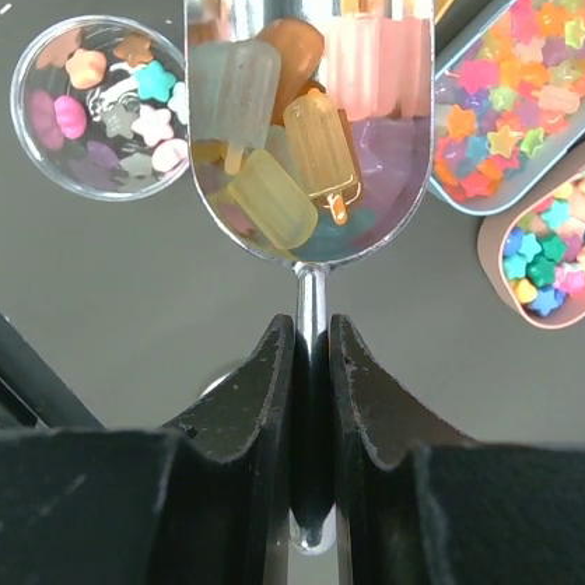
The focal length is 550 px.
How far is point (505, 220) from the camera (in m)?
0.38
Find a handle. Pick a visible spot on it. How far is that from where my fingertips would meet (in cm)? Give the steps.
Where the fingertips would meet: at (316, 328), depth ≈ 14.9 cm
Handle: at (312, 535), depth ≈ 11.2 cm
Forward = object depth - fingertip depth = 11.2 - 14.9 = -3.7 cm
Right of the fingertips ≈ 0.0 cm
Down from the fingertips ≈ 3.7 cm
Total distance = √(forward² + right² + down²) = √((-3.7)² + 0.0² + 3.7²) = 5.2 cm
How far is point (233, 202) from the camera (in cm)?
12.9
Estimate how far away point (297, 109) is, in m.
0.12
